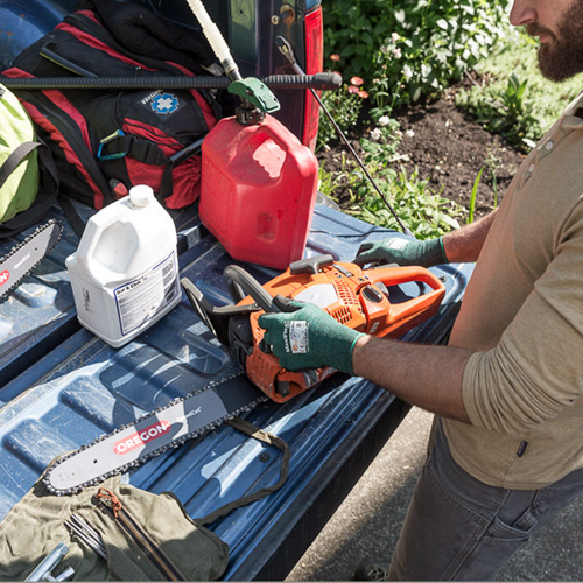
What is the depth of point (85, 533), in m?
1.748
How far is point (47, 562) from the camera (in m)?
1.651
